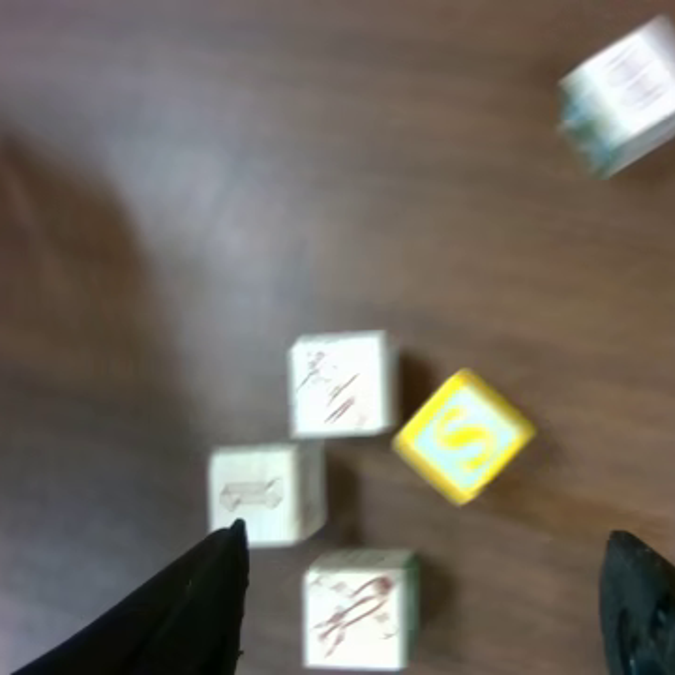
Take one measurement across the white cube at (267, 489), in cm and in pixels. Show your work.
Physical span ≈ 3.1 cm
Endpoints: (267, 445), (267, 546)
Span in the image = 546 - 445 = 101 px
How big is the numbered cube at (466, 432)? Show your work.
Physical span ≈ 3.3 cm
Endpoints: (424, 477), (499, 398)
Span in the image = √((499 - 424)² + (477 - 398)²) = 109 px
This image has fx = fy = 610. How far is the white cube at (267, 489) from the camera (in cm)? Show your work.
Depth = focal length · physical span / span in the image = 610 · 3.1 / 101 = 18.7 cm
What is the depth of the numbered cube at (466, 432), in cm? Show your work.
Depth = focal length · physical span / span in the image = 610 · 3.3 / 109 = 18.5 cm
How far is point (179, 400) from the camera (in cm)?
22.8
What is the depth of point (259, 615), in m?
0.216
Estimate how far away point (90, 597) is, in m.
0.224
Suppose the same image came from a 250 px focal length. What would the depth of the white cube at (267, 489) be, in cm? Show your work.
Depth = focal length · physical span / span in the image = 250 · 3.1 / 101 = 7.7 cm
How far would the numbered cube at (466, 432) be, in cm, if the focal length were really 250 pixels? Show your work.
Depth = focal length · physical span / span in the image = 250 · 3.3 / 109 = 7.6 cm
